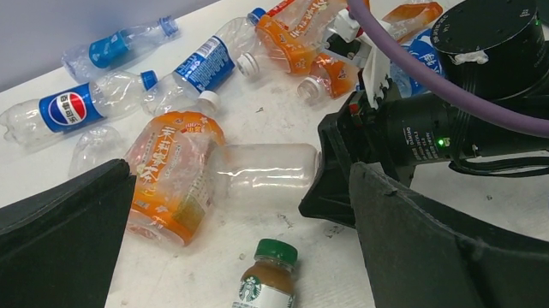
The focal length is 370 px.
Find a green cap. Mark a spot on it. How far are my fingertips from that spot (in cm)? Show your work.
Where the fingertips would meet: pixel (238, 168), depth ≈ 14.9 cm
Green cap: pixel (272, 249), depth ≈ 34.6 cm
Ahead = object depth - fingertip depth = 34.6 - 14.9 = 19.7 cm
Right of the fingertips ≈ 2.5 cm
Down from the fingertips ≈ 9.8 cm
Distance = sqrt(ahead^2 + right^2 + down^2) = sqrt(19.7^2 + 2.5^2 + 9.8^2) = 22.1 cm
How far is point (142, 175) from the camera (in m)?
0.409
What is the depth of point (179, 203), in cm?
37.6
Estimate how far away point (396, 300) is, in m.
0.100
